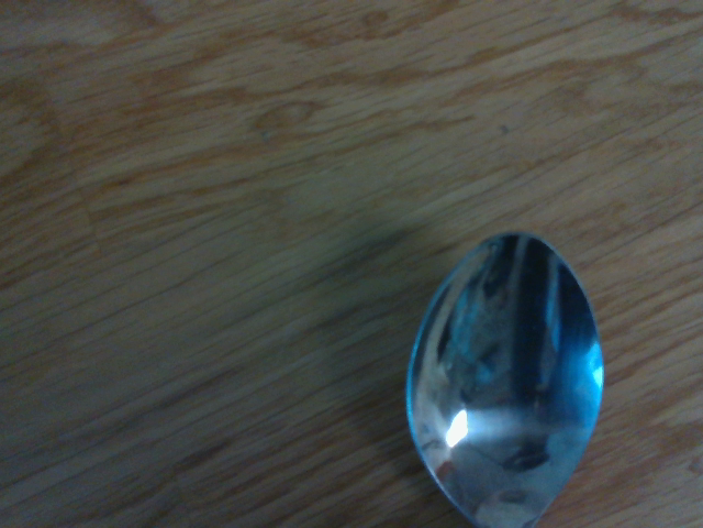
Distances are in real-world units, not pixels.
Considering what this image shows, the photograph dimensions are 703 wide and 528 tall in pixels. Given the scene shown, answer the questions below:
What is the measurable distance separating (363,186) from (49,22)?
9.0cm

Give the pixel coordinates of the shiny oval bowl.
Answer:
(506, 381)

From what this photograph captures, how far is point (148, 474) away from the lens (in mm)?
151

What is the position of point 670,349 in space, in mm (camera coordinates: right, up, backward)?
(74, -21, -157)

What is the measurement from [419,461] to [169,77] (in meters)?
0.11

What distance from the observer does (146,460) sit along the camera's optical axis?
0.15 m

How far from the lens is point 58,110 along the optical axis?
0.17 metres

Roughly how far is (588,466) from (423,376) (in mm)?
49

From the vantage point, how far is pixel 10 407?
15.3 centimetres

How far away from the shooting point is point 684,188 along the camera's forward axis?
16.4cm

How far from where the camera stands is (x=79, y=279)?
0.16m

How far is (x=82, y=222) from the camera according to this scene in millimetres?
161

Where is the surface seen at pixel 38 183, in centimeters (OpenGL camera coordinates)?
(-7.6, 1.8, -16.3)

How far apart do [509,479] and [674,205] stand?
0.08m

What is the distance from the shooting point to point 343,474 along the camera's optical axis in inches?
5.94
